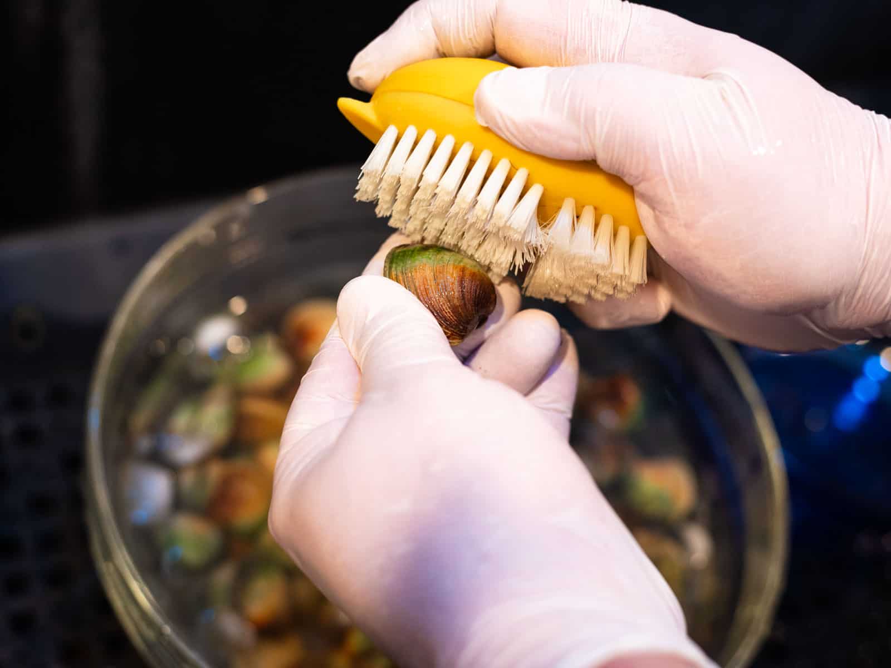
Operator: In this image, is the yellow scrub brush narrower than 4 inches?
Robot: yes
Operator: Based on this photo, what's the distance between the clam located at (444,286) and the bristle tuft located at (446,194)? Round it.
Robot: 1 inch
Operator: Which thing is bigger actually, the clam located at (444,286) or the yellow scrub brush?
Robot: the yellow scrub brush
Operator: Could you tell me how long the bristle tuft located at (446,194) is in the real world? Round it.
Robot: 1 inch
